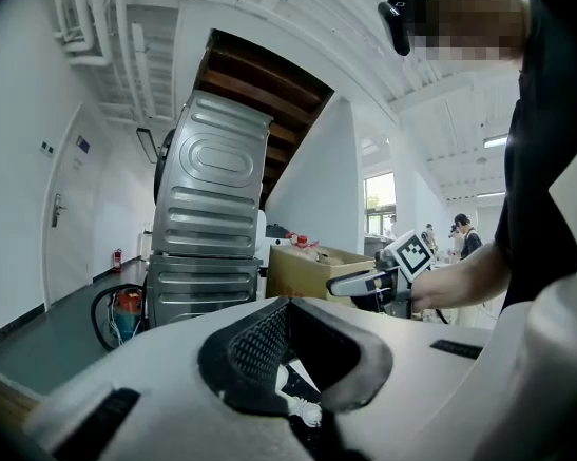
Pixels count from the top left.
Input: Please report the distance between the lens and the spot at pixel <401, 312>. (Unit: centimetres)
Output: 23.5 cm
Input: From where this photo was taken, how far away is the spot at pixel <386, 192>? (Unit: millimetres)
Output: 3535 mm
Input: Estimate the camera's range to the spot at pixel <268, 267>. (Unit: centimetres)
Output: 118.6 cm
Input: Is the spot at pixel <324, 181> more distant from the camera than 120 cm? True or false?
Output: true
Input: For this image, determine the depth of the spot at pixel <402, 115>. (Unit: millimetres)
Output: 1403 mm
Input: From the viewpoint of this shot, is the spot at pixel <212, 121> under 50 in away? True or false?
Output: true
